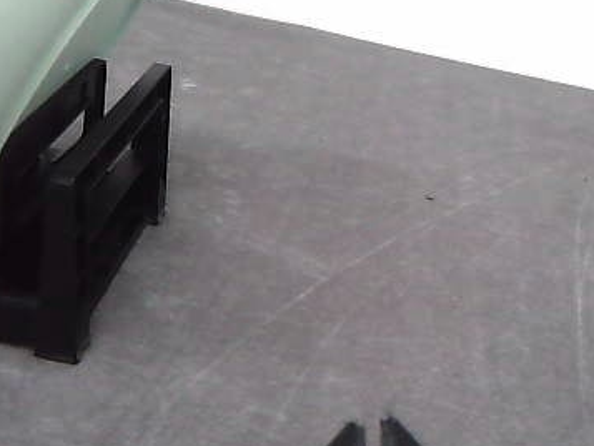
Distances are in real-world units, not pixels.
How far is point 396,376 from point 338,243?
103 mm

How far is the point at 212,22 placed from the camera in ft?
2.215

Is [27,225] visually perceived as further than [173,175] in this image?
No

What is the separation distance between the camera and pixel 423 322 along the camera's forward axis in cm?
34.9

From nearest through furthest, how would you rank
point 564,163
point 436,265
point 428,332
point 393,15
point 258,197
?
1. point 428,332
2. point 436,265
3. point 258,197
4. point 564,163
5. point 393,15

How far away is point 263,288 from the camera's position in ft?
1.156

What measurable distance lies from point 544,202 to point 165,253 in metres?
0.256

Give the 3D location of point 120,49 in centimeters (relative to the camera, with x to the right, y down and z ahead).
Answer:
(-12.8, -12.7, 57.8)

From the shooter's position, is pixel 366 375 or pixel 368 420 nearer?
pixel 368 420

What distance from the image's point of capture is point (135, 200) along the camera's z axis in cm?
36.2

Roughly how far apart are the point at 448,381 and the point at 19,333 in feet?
0.564

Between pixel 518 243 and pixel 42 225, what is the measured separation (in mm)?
262

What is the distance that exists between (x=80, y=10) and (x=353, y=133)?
305mm

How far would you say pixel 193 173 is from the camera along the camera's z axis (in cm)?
43.8

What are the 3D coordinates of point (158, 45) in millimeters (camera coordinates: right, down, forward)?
(-105, -135, 601)

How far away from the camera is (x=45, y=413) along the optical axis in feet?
0.887

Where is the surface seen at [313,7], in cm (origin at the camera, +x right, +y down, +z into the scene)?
(1.6, -19.5, 69.7)

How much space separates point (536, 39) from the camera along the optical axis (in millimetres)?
684

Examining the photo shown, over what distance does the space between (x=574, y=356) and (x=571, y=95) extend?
0.414 m

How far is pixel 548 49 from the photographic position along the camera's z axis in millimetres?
688

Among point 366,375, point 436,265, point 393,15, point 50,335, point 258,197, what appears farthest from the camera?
point 393,15

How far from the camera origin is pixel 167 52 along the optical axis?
1.946 feet

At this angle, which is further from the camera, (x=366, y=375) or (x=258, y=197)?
(x=258, y=197)
